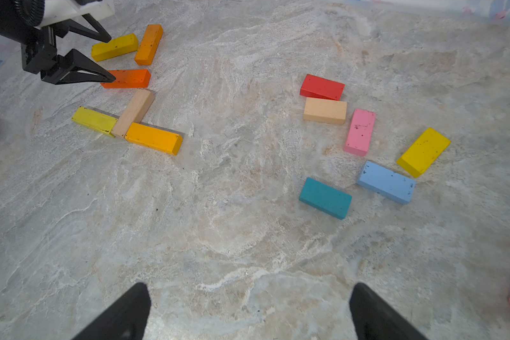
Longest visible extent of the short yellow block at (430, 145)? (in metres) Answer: Roughly 0.066 m.
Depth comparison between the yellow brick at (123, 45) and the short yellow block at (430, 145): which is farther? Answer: The yellow brick.
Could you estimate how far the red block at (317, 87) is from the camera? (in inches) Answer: Roughly 13.2 in.
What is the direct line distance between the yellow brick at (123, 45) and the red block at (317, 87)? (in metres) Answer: Roughly 0.381 m.
